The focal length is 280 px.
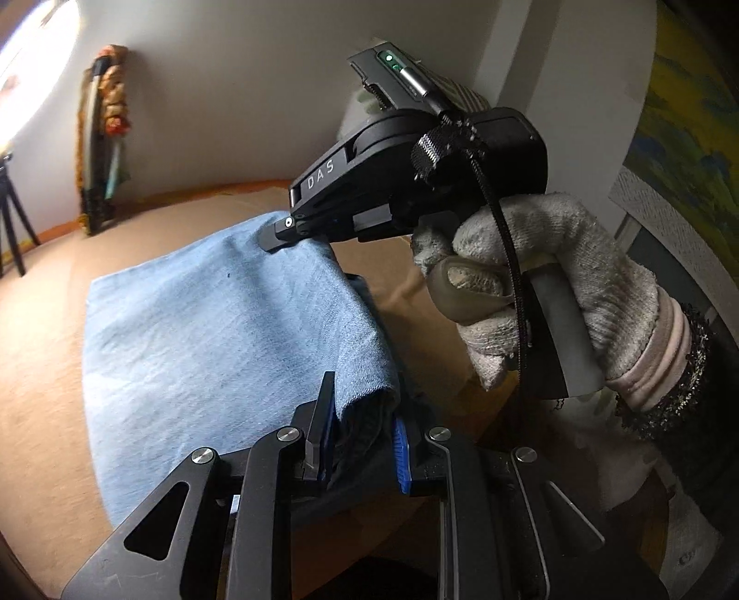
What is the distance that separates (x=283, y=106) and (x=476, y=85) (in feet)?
2.192

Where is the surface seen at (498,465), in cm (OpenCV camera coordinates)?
(3.6, 4.3, 6.2)

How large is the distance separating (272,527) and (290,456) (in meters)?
0.026

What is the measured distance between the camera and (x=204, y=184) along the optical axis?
18.32 inches

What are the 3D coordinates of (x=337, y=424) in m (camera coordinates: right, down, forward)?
(-0.009, 0.039, 0.087)

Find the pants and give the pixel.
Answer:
(222, 324)

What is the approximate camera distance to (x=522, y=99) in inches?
30.60

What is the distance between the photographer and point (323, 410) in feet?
0.280

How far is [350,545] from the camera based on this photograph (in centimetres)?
14.4

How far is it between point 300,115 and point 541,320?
594 mm

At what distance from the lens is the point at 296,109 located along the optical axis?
1.554ft

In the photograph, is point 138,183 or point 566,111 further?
point 566,111

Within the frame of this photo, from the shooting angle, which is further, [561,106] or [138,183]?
[561,106]

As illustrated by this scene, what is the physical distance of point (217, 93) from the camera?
0.355 meters

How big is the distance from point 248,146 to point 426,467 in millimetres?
596

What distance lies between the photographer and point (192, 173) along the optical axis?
43.2cm

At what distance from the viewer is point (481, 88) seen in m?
0.696

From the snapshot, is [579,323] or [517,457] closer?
[517,457]
